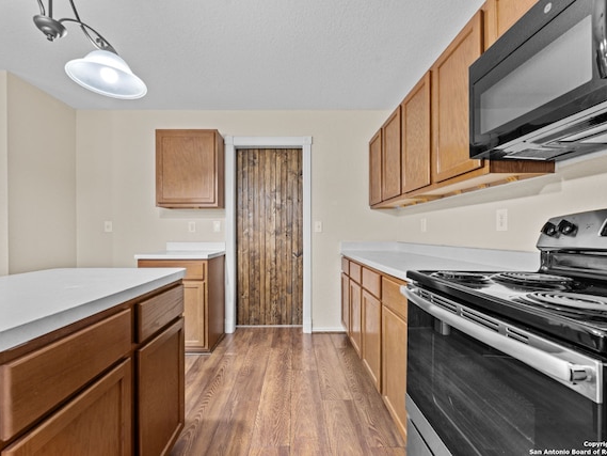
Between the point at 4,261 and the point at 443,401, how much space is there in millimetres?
3404

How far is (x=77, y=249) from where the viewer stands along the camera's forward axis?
11.1 feet

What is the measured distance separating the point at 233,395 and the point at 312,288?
5.09ft

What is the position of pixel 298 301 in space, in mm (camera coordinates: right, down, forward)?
(-67, 850, 3625)

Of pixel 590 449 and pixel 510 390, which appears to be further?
pixel 510 390

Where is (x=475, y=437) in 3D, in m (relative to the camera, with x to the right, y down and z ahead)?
(0.45, 0.55, 0.83)

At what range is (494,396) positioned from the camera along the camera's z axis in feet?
2.55

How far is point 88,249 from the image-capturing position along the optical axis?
339 cm

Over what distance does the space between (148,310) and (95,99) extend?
9.70 ft

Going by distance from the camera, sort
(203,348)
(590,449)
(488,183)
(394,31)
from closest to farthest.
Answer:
1. (590,449)
2. (488,183)
3. (394,31)
4. (203,348)

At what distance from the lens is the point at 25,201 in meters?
2.80

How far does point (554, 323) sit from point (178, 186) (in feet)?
9.95

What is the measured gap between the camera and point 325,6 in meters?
1.88

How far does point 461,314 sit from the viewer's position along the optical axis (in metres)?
0.89

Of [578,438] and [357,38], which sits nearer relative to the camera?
[578,438]

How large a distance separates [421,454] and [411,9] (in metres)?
2.29

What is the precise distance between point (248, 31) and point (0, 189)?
8.16ft

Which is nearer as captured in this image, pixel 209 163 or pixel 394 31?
pixel 394 31

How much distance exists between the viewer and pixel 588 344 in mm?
547

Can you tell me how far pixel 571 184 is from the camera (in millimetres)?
1366

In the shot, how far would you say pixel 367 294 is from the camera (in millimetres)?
2212

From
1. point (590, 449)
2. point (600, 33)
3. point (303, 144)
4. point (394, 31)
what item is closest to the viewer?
point (590, 449)

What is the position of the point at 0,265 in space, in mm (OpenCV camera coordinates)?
(-2587, 318, 2598)
